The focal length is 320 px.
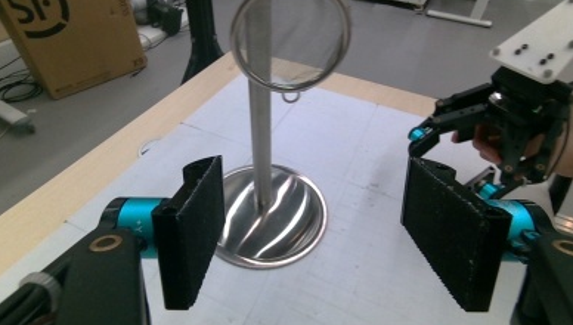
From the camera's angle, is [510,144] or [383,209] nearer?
[510,144]

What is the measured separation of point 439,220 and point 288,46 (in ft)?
0.55

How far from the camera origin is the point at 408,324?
0.29 metres

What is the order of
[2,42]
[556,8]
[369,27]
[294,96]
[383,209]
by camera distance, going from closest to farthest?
[556,8] < [383,209] < [294,96] < [2,42] < [369,27]

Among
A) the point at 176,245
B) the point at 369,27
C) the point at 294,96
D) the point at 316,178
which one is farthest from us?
the point at 369,27

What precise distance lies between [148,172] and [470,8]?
11.030 feet

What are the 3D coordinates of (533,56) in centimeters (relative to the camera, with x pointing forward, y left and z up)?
(25.7, -19.9, 8.5)

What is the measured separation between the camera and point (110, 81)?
169.6 cm

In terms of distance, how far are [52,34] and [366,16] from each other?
7.083 ft

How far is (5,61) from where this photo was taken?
1.80 metres

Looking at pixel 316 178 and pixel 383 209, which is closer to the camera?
pixel 383 209

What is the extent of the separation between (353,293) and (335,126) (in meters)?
0.26

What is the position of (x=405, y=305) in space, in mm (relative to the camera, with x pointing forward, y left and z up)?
(300, -112, -134)

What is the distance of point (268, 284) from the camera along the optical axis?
307 millimetres

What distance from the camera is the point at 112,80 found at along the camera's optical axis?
1.71 meters

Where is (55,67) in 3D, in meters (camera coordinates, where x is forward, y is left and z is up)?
(1.476, 1.078, 0.445)

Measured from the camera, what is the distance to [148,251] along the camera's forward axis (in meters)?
0.08

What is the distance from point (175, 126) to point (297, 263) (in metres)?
0.30

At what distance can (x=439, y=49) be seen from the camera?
2.20 meters

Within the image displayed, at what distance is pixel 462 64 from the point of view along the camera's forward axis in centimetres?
205.8

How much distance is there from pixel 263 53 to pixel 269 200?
18.4 cm

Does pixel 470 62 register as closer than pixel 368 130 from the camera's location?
No

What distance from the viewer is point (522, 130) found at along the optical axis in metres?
0.28
